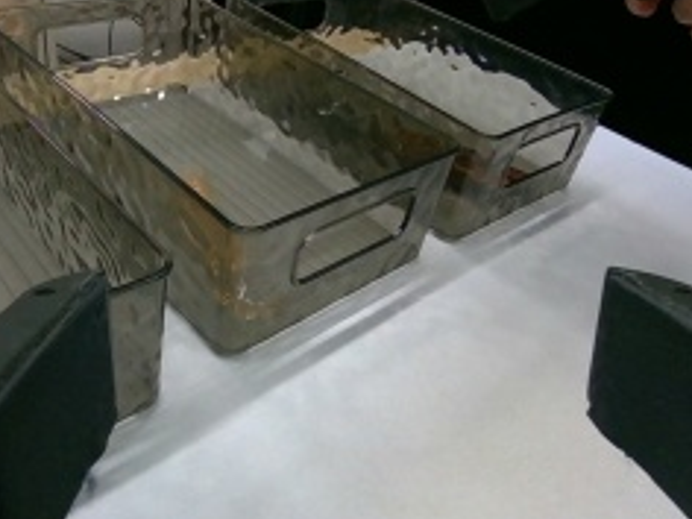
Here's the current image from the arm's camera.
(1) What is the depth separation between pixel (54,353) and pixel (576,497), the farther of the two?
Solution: 7.9 inches.
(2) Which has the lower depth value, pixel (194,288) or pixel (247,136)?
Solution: Pixel (194,288).
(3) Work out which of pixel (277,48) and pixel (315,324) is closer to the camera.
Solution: Pixel (315,324).
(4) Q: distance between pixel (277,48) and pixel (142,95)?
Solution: 5.0 inches.
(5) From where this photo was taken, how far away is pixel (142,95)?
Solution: 18.9 inches.
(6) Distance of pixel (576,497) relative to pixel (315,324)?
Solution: 5.6 inches.
